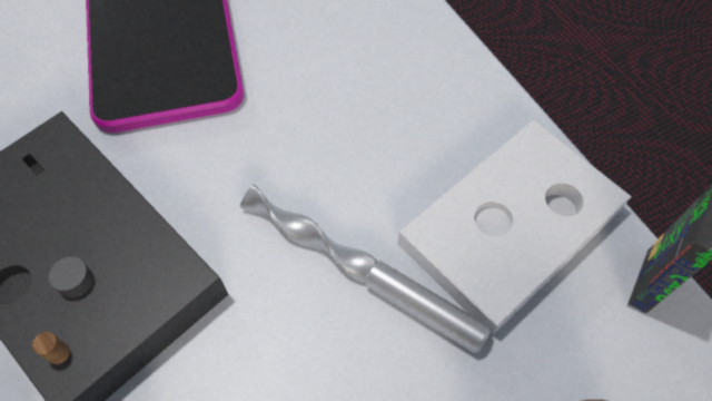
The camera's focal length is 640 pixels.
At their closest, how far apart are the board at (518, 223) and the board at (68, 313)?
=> 72 millimeters
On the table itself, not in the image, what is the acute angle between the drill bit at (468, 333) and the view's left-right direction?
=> 34 deg
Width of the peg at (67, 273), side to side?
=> 13 millimeters
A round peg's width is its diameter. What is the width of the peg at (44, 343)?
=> 8 millimeters
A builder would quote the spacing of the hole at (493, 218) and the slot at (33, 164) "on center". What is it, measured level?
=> 190 millimeters
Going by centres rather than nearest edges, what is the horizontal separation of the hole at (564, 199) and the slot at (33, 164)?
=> 219 millimeters
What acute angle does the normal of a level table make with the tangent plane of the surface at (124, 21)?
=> 90 deg
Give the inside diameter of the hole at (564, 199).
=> 16 millimeters
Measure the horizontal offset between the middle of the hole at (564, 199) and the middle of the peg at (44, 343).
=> 202 millimeters
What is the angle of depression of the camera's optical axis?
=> 61 deg
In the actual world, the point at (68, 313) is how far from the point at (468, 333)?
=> 147 millimeters
